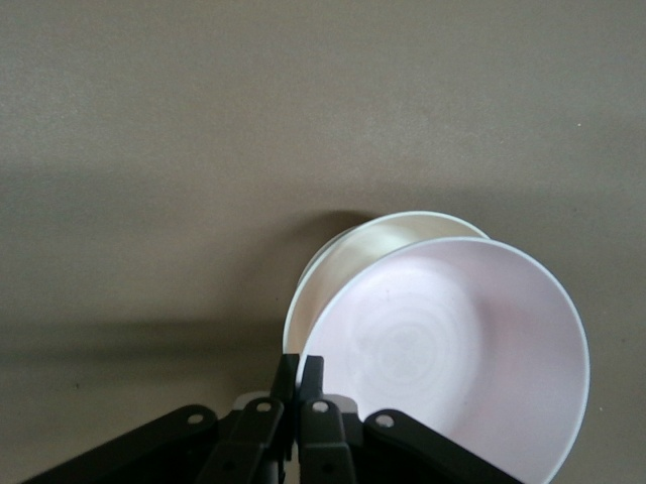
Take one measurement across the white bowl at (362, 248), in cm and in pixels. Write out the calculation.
True size ≈ 10.2 cm
Opposite edges: (286, 313), (449, 214)
Size in the image = √((449 - 286)² + (313 - 214)²) = 191 px
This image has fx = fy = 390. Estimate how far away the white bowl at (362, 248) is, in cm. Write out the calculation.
Depth = focal length × true size / size in the image = 390 × 10.2 / 191 = 20.8 cm
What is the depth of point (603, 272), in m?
0.255
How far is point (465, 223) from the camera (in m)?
0.216
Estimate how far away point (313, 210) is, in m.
0.205
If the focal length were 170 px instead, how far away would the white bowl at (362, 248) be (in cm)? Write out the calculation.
Depth = focal length × true size / size in the image = 170 × 10.2 / 191 = 9.1 cm
